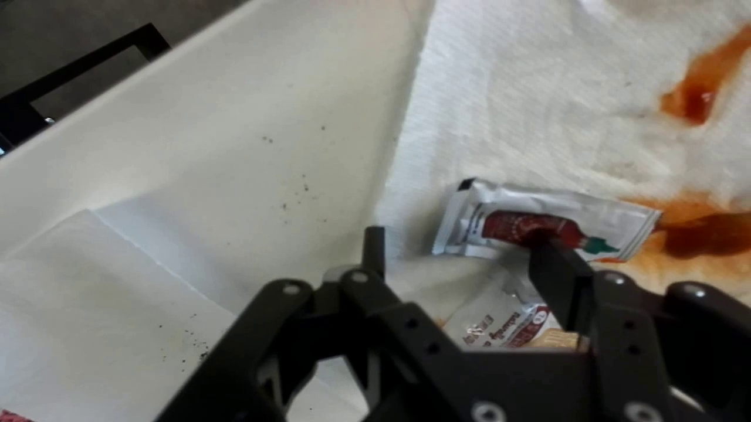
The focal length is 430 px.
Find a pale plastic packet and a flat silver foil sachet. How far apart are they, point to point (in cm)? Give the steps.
Pale plastic packet: at (504, 317), depth: about 18.5 cm
Flat silver foil sachet: at (557, 211), depth: about 15.8 cm
Difference in the image plane: about 4.7 cm
Depth difference = 18.5 - 15.8 = 2.7 cm
Straight-line distance = sqrt(difference in the image plane^2 + depth difference^2) = sqrt(4.7^2 + 2.7^2) = 5.4 cm
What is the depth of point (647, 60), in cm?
12.5
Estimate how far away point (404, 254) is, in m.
0.174
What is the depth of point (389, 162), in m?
0.151
